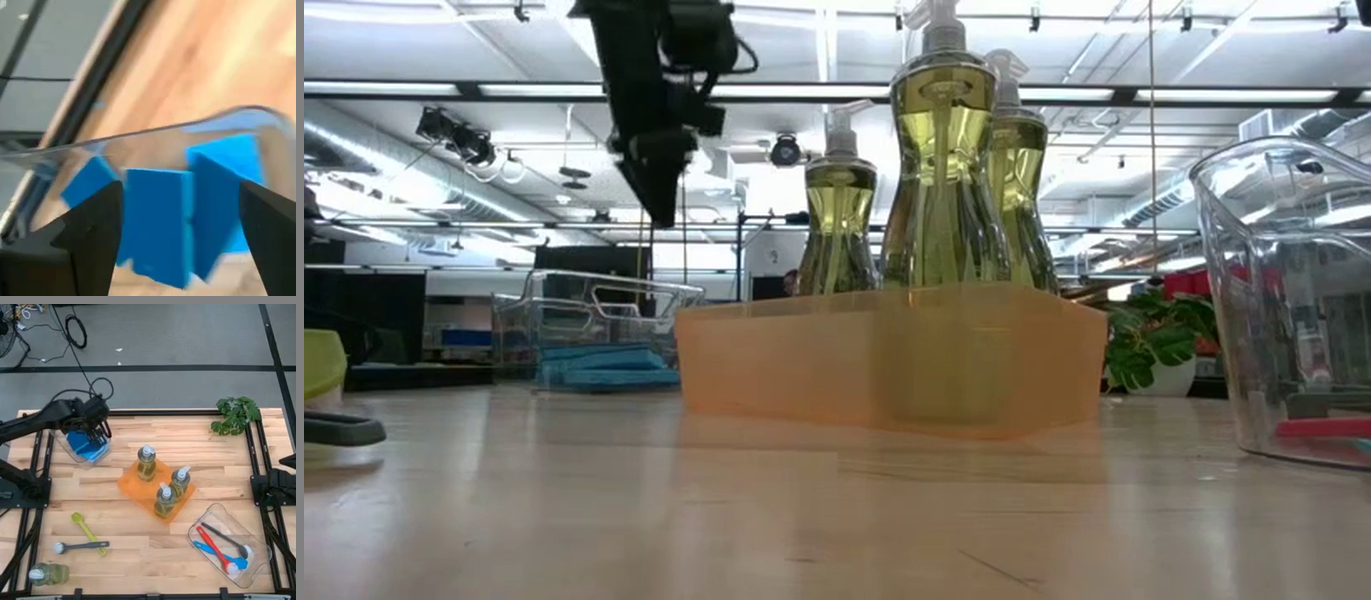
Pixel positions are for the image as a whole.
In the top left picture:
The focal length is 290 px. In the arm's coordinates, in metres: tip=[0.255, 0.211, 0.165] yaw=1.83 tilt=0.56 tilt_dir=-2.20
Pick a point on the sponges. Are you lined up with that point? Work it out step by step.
Sponges: pixel (225, 175)
Where the gripper would land: (231, 180)
Gap right in the picture ≈ -0.004 m
Gap up in the picture ≈ 0.004 m
Picture right, in the arm's axes = (cos(yaw), sin(yaw)) = (cos(1.83), sin(1.83)) = (-0.256, 0.967)
Picture up, in the arm's axes = (-sin(yaw), cos(yaw)) = (-0.967, -0.256)
Move = gap right × picture right + gap up × picture up = -0.004 × (-0.256, 0.967) + 0.004 × (-0.967, -0.256) = (-0.003, -0.005) m
Target = tip + move = (0.255, 0.211) + (-0.003, -0.005) = (0.252, 0.206) m
Length of the move = √((-0.003)² + (-0.005)²) = 0.006 m
Lined up (within 0.02 m)? 0.006 < 0.02, so yes
